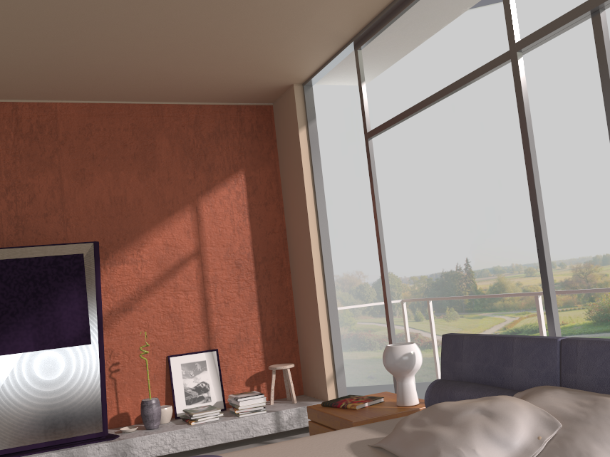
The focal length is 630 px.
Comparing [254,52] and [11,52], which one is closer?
[11,52]

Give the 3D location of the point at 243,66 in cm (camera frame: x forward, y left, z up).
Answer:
(525, 51, 134)

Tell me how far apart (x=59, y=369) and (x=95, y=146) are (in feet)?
6.50

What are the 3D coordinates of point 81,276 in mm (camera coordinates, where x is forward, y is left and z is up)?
(5064, 1795, -387)

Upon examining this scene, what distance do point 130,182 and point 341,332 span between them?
702 inches

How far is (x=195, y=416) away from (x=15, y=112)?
3.00m

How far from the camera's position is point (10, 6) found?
3.83m

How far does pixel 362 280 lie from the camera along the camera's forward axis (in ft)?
74.5

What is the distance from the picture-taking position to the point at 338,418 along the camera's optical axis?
3.41 meters

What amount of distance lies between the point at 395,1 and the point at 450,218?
18.2 meters

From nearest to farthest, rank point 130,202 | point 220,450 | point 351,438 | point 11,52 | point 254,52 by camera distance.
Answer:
1. point 351,438
2. point 11,52
3. point 254,52
4. point 220,450
5. point 130,202

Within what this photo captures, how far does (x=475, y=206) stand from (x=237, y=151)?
1687cm

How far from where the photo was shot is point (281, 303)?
610 cm

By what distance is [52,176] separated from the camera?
5.47 meters

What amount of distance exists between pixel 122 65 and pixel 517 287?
18.6m

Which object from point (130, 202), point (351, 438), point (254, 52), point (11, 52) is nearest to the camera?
point (351, 438)

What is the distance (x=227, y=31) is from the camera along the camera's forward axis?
4.54 meters

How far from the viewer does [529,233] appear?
21.1 m

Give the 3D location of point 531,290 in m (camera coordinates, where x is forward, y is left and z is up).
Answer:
(21.00, -7.55, -2.05)

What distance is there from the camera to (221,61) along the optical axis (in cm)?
509

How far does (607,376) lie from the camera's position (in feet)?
7.68

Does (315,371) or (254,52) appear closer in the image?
(254,52)

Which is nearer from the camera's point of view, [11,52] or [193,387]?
[11,52]
